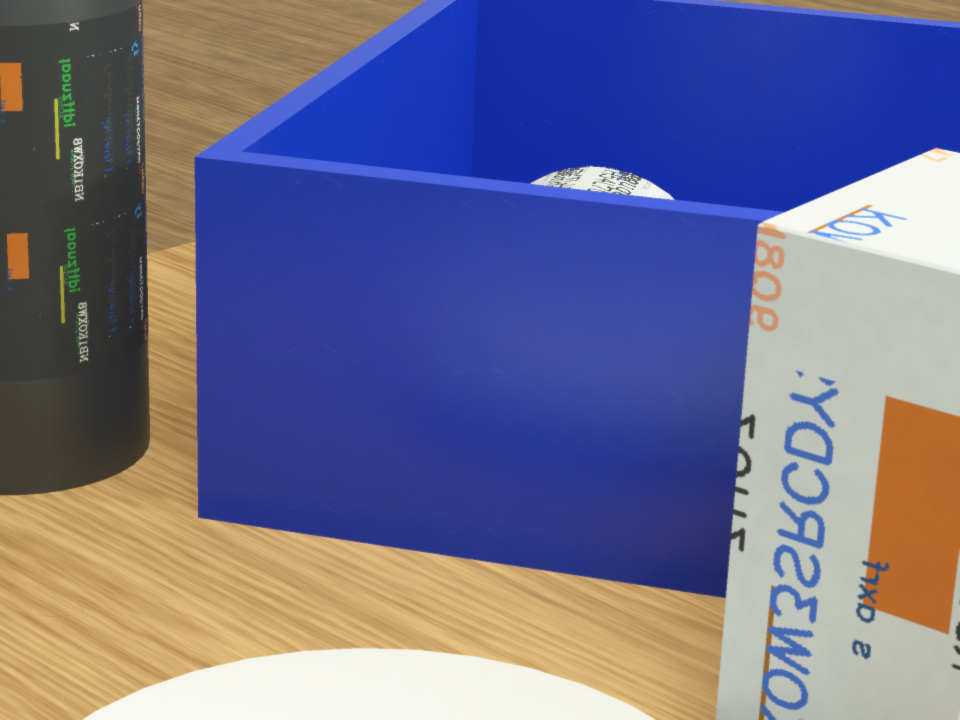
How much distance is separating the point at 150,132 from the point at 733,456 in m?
2.945

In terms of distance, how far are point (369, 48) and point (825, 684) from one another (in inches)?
13.88

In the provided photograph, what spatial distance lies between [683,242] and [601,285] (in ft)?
0.092

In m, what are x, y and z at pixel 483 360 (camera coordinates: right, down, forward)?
(0.001, 0.000, 0.665)

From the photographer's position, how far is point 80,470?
0.727 metres

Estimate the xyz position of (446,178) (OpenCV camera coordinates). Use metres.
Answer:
(-0.010, -0.054, 0.655)

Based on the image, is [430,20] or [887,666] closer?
[887,666]

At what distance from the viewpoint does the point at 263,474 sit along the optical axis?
69.8 centimetres

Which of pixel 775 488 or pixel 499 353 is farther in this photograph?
pixel 499 353

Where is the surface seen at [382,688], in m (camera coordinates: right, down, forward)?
(-0.026, 0.087, 0.587)

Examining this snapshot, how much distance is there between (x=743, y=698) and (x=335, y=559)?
170 millimetres

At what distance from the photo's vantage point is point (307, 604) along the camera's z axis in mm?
657

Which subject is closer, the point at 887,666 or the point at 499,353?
the point at 887,666

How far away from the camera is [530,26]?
3.040ft

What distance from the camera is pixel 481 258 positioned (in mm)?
654

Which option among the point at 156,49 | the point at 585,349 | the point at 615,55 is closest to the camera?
the point at 585,349

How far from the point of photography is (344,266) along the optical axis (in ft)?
2.186

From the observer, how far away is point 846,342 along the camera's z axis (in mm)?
513

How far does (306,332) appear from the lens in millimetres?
677

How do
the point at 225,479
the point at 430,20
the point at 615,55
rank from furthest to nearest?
1. the point at 615,55
2. the point at 430,20
3. the point at 225,479

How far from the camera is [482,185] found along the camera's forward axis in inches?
25.59

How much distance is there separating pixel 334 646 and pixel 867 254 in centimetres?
21.2

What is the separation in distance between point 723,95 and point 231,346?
0.309m
